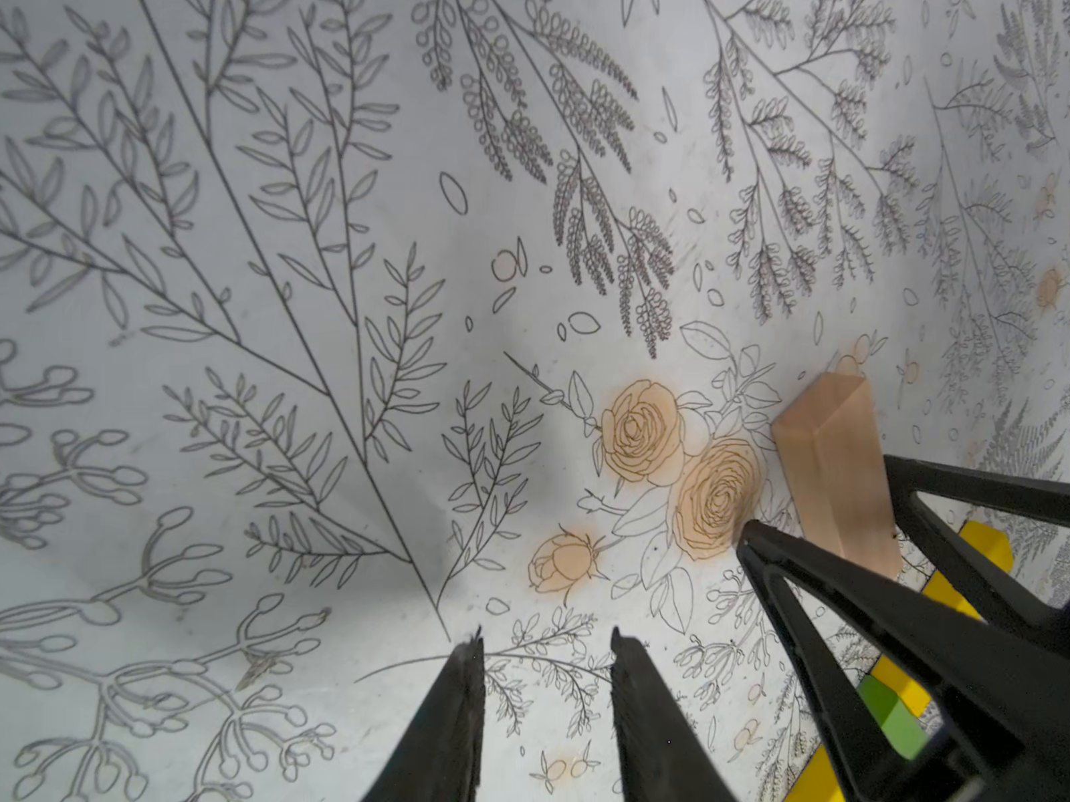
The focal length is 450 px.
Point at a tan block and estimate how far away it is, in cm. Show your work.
Pixel: (824, 430)
Edge pixels: (790, 488), (885, 470)
Apparent size = √((885 − 790)² + (488 − 470)²) = 97 px
Physical size ≈ 3.2 cm
Distance = focal length × physical size ÷ apparent size = 450 × 3.2 ÷ 97 = 14.8 cm
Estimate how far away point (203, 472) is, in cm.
8.2
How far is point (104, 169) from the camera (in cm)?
6.8
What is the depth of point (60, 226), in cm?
6.7
